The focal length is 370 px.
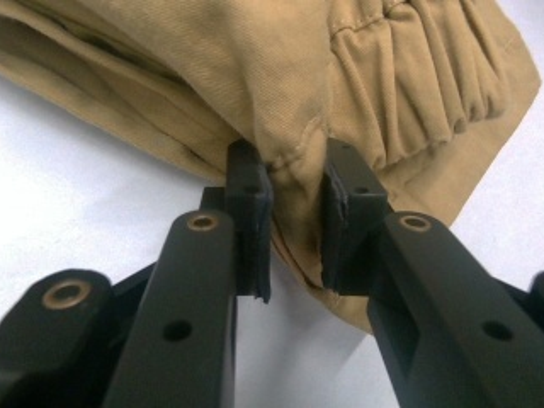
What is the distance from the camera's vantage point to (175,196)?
10.2 centimetres

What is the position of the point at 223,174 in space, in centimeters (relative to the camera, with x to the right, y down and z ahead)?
(-1.3, -0.8, 9.6)

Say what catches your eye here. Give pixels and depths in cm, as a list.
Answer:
- tan cloth (289, 135): 7.3 cm

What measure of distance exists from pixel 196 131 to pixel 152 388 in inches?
2.56

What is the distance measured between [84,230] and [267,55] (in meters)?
0.065

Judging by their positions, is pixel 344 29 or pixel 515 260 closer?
pixel 344 29

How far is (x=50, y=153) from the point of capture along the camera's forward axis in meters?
0.097

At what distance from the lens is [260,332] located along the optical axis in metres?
0.100

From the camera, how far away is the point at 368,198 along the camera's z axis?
6.9 centimetres

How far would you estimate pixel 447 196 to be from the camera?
0.107 metres

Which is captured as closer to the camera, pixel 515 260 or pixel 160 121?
pixel 160 121

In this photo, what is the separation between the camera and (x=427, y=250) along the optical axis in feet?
0.204

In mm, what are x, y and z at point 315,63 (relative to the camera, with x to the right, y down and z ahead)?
(9, -28, 74)

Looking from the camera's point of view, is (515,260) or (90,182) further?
(515,260)

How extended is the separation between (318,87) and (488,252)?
89 millimetres

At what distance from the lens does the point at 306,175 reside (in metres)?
0.077

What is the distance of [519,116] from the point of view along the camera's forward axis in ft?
0.399
